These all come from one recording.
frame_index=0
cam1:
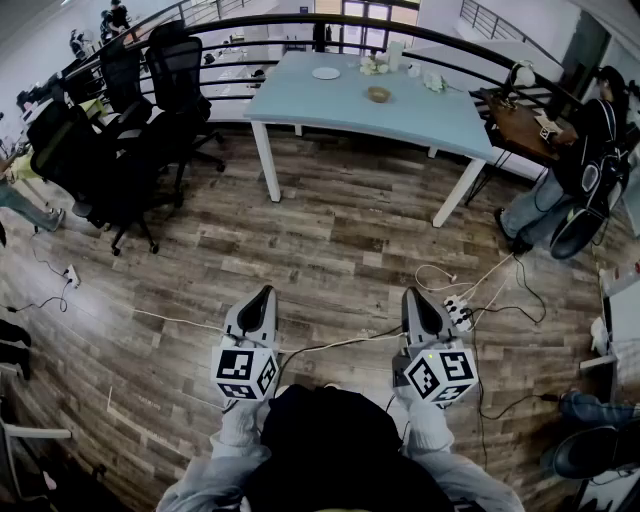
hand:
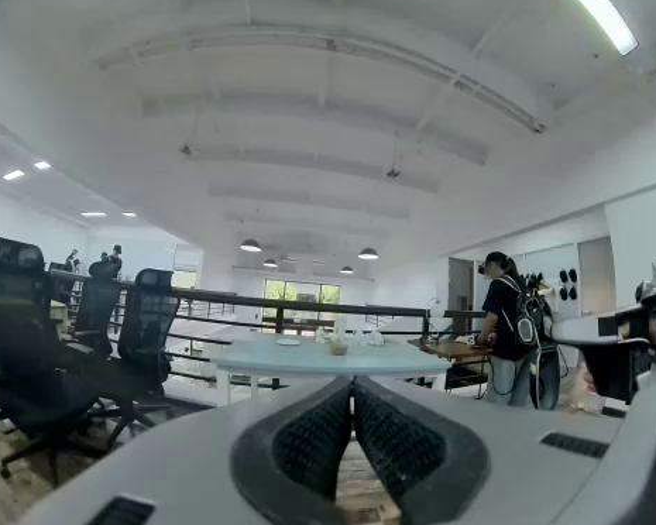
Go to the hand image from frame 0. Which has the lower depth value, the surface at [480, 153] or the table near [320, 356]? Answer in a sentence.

That would be the table near [320, 356].

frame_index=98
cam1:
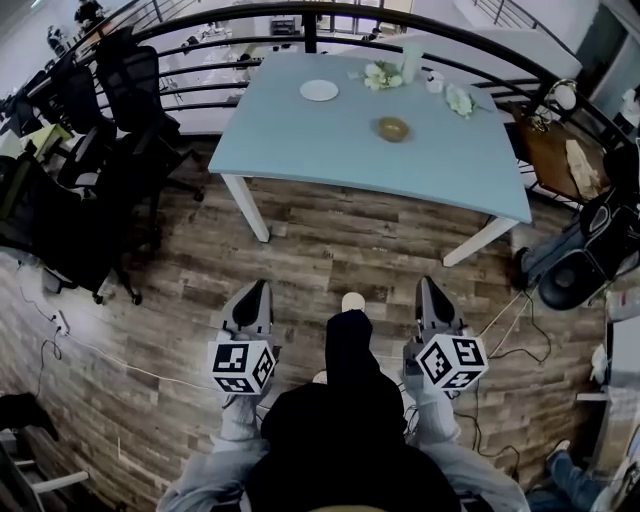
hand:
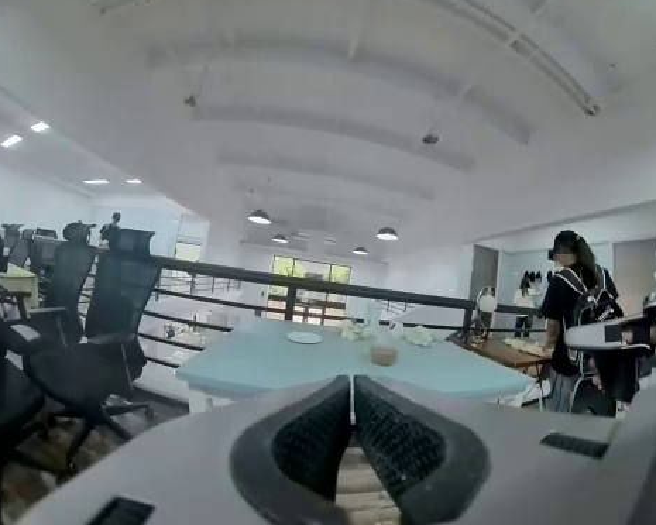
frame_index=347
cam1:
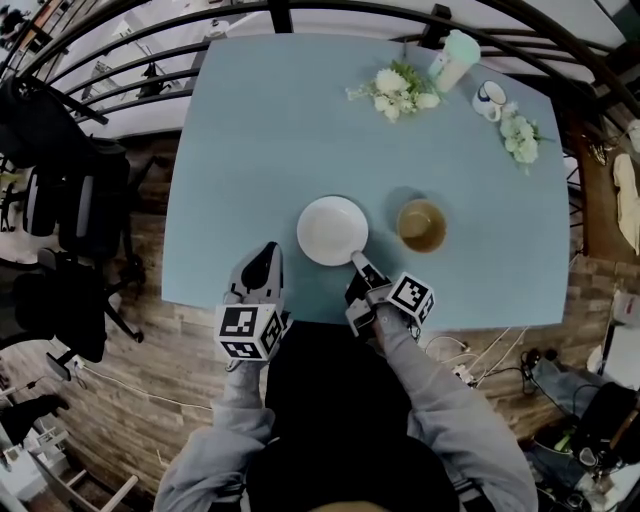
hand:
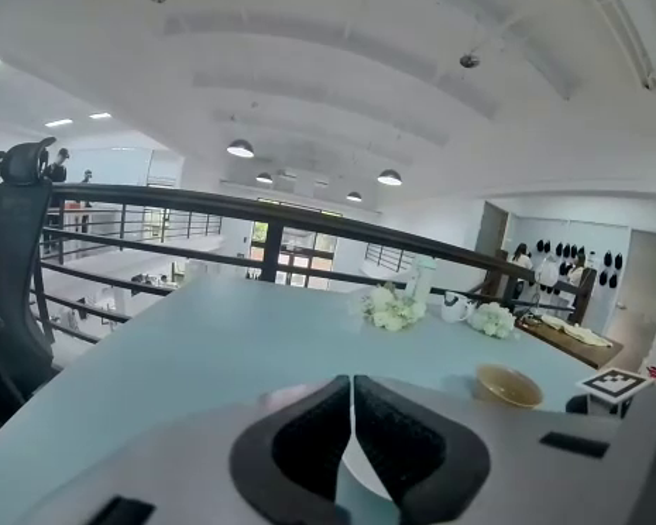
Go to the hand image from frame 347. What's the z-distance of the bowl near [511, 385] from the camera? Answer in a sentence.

That's 0.24 m.

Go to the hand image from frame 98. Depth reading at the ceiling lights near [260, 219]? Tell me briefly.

About 4.65 m.

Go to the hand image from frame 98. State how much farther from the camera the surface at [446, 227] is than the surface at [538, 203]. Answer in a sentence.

I'd say 2.18 m.

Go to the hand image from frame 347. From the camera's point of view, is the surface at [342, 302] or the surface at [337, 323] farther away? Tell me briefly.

Farther: the surface at [342, 302]

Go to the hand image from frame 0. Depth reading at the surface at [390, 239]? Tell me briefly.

6.38 m, roughly.

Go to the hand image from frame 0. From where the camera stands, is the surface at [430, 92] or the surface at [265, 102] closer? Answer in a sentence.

The nearer one is the surface at [430, 92].

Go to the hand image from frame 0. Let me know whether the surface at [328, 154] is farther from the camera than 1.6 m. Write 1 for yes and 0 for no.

1

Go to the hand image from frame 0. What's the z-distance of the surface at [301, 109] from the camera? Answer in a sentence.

The surface at [301, 109] sits about 2.66 m away.

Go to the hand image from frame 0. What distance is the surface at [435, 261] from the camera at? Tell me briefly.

4.67 m or so.

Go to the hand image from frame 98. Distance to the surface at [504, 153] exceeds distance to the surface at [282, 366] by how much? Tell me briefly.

2.14 m.

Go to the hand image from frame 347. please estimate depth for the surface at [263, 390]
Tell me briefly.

About 0.24 m from the camera.

